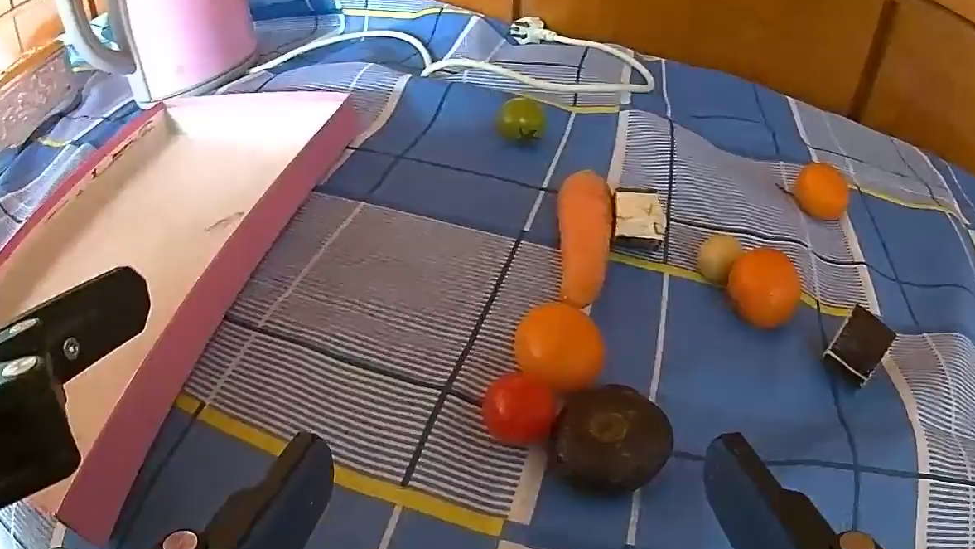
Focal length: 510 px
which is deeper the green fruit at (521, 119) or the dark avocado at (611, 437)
The green fruit.

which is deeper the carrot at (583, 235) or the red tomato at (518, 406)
The carrot.

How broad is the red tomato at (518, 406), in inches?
1 in.

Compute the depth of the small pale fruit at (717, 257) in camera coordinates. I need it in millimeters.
247 mm.

